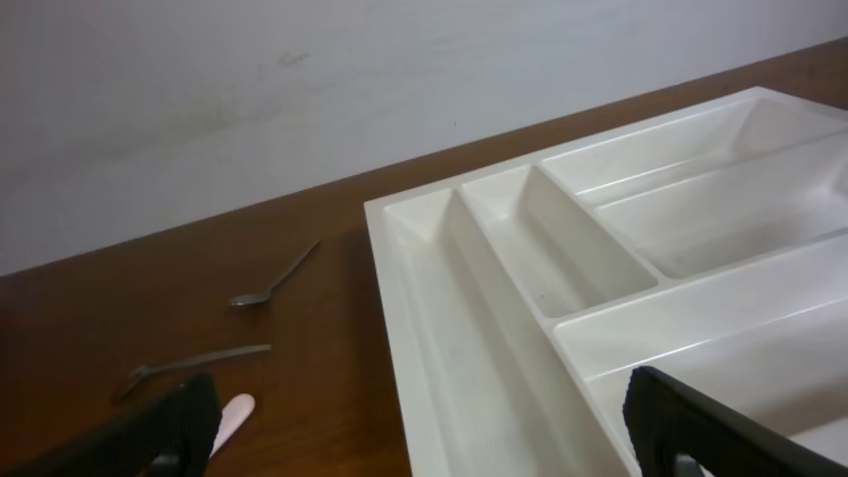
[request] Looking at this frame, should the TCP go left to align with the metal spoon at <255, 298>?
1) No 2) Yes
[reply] 2
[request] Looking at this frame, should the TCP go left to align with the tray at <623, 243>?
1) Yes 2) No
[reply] 2
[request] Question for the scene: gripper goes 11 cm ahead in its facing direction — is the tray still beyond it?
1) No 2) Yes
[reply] 2
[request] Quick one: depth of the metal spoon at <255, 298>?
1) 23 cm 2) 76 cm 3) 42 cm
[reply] 3
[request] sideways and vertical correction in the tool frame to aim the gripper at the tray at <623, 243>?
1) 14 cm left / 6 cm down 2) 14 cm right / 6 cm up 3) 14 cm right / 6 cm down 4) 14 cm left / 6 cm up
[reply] 3
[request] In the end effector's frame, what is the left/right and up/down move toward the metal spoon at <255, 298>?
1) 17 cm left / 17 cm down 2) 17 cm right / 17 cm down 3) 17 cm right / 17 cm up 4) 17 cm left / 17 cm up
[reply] 1
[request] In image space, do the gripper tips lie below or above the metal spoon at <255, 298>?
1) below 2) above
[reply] 1
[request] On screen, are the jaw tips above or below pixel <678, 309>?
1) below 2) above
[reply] 1
